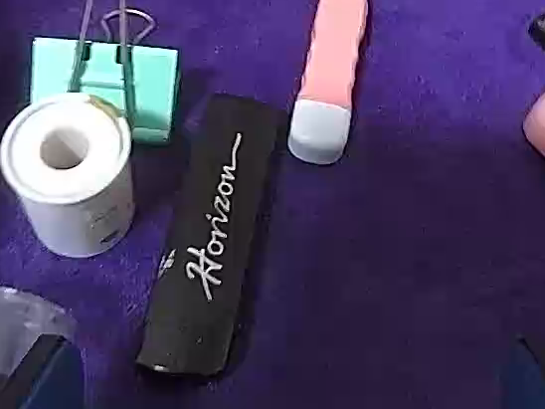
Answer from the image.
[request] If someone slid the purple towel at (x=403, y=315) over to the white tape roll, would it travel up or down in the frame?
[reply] up
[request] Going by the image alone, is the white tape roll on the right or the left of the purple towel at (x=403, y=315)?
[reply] left
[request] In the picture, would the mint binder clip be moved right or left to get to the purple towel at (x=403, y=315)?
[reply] right
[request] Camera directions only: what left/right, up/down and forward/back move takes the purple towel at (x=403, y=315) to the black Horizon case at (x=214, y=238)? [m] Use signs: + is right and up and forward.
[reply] [-0.047, 0.021, -0.010]
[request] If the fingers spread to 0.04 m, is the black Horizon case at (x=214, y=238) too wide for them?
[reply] Nope.
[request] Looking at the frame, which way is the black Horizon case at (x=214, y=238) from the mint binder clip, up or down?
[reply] down
